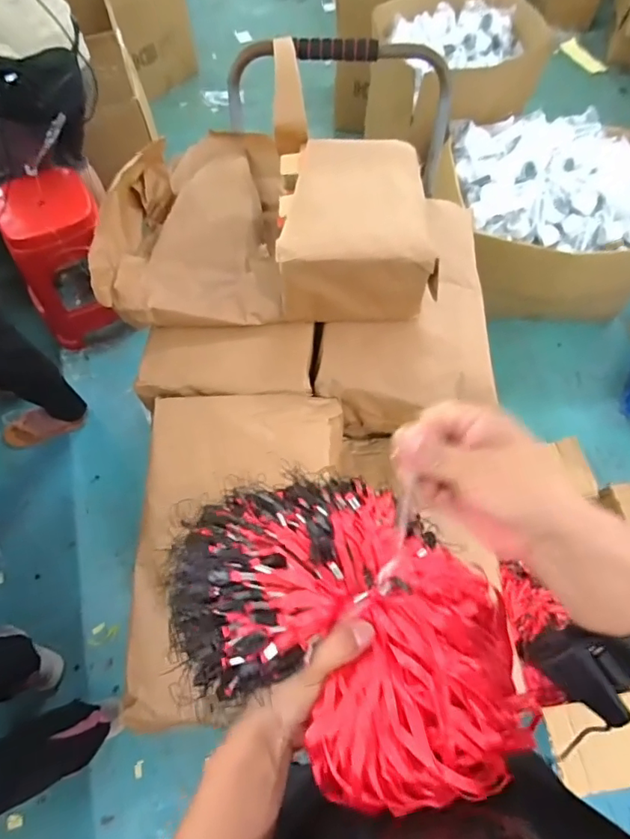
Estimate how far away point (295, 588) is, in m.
0.354
